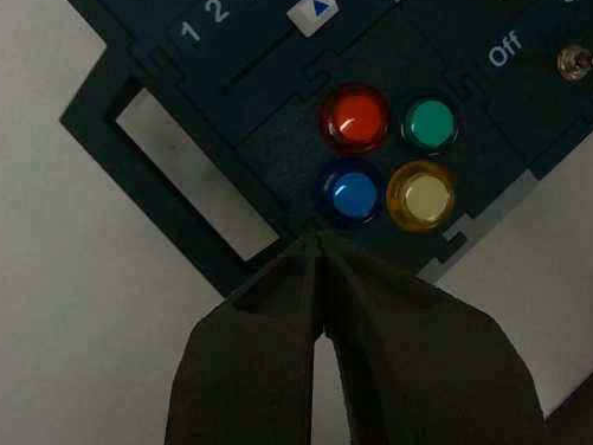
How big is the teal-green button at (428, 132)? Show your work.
True span: about 2.3 cm
Endpoints: (428, 98), (428, 152)
Span in pixels = 152 - 98 = 54 px
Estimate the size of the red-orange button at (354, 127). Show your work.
True span: about 3.0 cm
Endpoints: (354, 85), (354, 154)
Span in pixels = 154 - 85 = 69 px
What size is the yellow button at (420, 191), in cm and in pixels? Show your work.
True span: about 3.3 cm
Endpoints: (420, 160), (420, 232)
Span in pixels = 232 - 160 = 72 px
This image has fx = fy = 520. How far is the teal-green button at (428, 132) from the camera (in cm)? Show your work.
Depth = focal length * true span / span in pixels = 520 * 2.3 / 54 = 22.1 cm
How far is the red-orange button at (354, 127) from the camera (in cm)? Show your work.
Depth = focal length * true span / span in pixels = 520 * 3.0 / 69 = 22.6 cm
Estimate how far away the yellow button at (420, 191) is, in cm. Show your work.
Depth = focal length * true span / span in pixels = 520 * 3.3 / 72 = 23.8 cm
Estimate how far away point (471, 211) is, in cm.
23.9
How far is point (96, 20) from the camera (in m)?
0.21
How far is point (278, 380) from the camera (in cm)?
7.1
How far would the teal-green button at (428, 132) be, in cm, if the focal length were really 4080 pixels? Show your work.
Depth = focal length * true span / span in pixels = 4080 * 2.3 / 54 = 173.8 cm
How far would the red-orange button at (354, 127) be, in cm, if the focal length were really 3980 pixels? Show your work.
Depth = focal length * true span / span in pixels = 3980 * 3.0 / 69 = 173.0 cm
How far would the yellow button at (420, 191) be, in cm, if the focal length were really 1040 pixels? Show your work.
Depth = focal length * true span / span in pixels = 1040 * 3.3 / 72 = 47.7 cm
